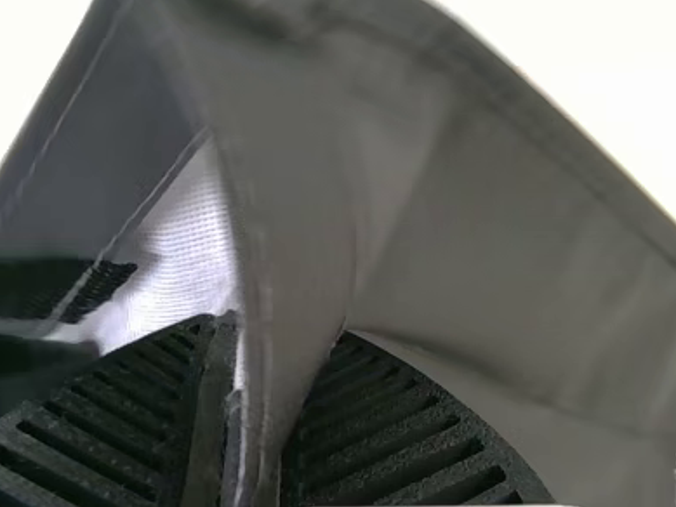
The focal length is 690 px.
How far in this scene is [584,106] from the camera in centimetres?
55.5

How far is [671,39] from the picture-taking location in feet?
1.686

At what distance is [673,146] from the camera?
0.498m

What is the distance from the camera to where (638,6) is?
0.496 m

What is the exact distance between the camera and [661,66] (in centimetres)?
53.4

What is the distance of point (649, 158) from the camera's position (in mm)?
504

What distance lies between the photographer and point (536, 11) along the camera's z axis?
0.535 m

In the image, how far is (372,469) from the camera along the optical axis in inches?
3.21

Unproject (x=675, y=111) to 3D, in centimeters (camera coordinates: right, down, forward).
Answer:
(24.3, -10.2, 50.9)

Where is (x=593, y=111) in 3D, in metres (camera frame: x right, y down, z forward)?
(0.199, -0.110, 0.549)

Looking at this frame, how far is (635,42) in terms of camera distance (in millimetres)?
529

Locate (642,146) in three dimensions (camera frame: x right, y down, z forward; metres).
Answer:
(0.221, -0.077, 0.511)
